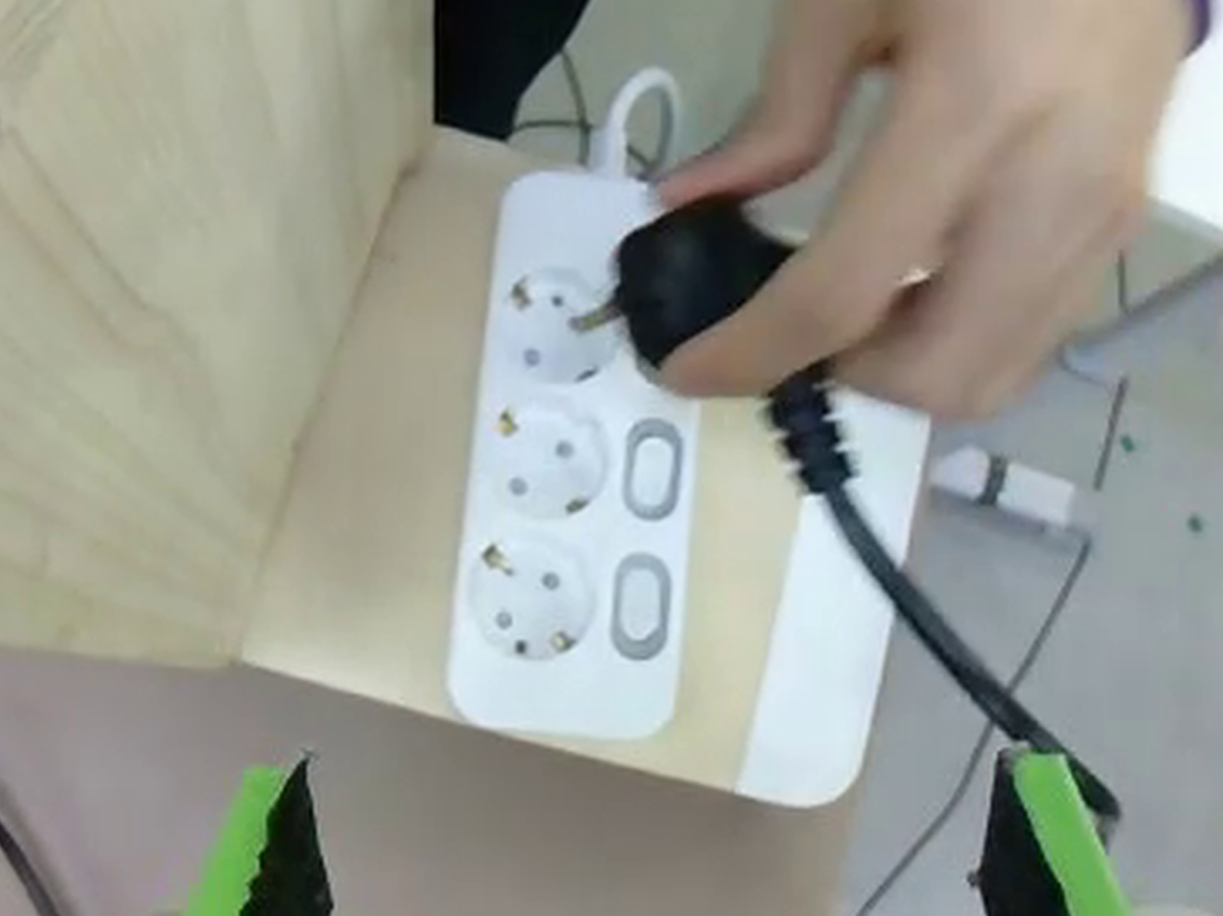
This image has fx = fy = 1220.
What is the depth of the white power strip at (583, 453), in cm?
38.4
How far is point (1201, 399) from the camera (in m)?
1.509
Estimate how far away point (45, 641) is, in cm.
19.4
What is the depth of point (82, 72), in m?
0.142
